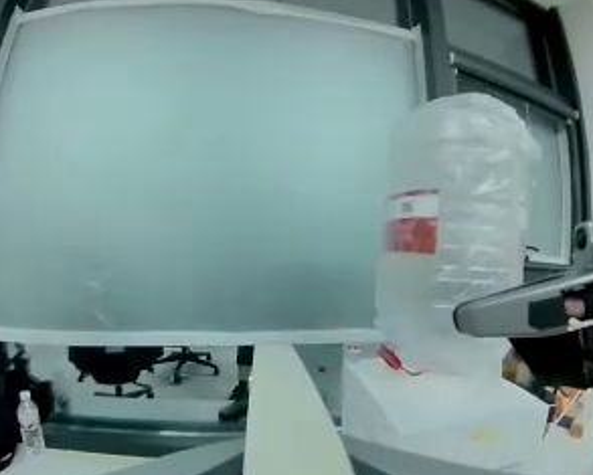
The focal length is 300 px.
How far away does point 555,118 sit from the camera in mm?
1260

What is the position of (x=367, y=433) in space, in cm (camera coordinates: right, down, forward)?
(12.8, 34.3, 46.2)

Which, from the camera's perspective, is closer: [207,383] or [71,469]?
[71,469]

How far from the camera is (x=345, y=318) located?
1.030 metres

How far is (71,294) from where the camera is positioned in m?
0.860

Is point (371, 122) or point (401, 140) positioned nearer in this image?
point (401, 140)

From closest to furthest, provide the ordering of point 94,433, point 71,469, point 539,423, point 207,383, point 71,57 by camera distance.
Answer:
point 539,423, point 71,469, point 94,433, point 71,57, point 207,383

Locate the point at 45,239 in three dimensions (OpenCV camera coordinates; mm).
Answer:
(-834, -19, 853)

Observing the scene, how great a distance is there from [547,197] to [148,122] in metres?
1.712

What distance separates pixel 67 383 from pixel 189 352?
183.4 cm

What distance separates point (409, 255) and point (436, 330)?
0.424ft

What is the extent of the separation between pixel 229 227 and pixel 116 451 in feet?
2.847

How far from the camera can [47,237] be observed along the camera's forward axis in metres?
0.856

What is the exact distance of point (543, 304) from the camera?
0.162 metres

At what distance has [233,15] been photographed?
1.012 metres

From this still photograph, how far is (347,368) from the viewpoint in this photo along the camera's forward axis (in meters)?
0.617

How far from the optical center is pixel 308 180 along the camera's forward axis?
102.9 cm

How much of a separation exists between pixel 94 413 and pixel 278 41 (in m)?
1.573

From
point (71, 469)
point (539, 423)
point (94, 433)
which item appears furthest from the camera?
point (94, 433)

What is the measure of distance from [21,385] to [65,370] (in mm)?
192

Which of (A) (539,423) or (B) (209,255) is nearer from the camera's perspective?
(A) (539,423)

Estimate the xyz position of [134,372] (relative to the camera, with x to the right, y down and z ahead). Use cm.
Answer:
(-90.1, 72.8, 145.3)

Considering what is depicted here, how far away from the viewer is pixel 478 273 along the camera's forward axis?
1.394ft
